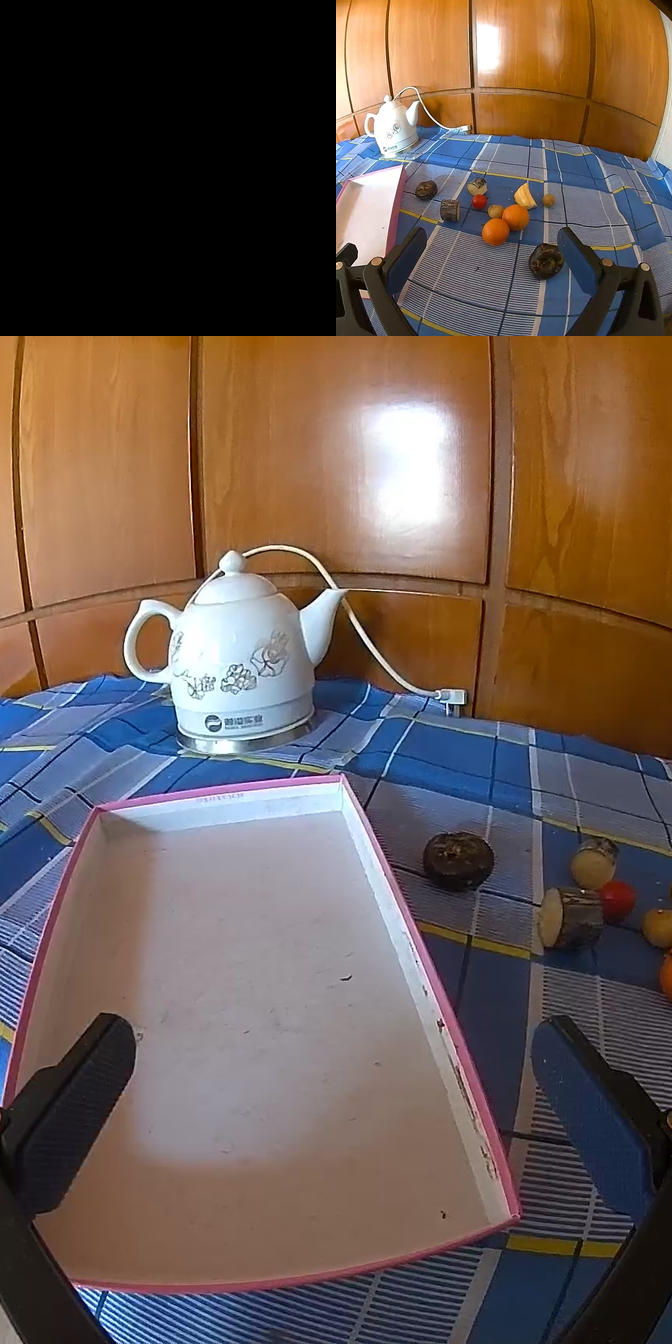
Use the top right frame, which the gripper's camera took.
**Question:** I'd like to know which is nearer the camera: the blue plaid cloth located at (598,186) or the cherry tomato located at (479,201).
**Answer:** I'd say the cherry tomato.

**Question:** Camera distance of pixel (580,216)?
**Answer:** I'd say 25.9 centimetres.

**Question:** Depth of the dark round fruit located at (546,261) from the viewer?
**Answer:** It's about 16.3 centimetres away.

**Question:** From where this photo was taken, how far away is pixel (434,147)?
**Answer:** 44.9 centimetres or so.

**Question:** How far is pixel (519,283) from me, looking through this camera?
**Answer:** Roughly 16.1 centimetres.

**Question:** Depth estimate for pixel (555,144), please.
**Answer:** It's 49.2 centimetres away.

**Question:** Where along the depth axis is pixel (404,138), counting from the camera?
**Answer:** 41.3 centimetres.

